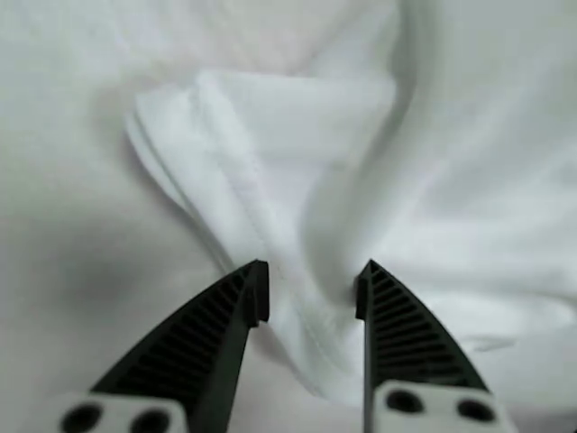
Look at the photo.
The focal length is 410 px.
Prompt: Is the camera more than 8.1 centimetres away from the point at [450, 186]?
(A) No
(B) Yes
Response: (B) Yes

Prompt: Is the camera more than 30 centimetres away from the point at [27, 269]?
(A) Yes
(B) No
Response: (B) No

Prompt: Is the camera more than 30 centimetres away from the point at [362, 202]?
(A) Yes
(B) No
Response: (B) No

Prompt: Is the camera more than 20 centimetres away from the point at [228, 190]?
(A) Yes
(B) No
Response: (B) No

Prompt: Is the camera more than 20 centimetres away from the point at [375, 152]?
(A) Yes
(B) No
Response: (B) No

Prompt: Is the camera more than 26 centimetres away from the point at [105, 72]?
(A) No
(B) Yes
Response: (A) No

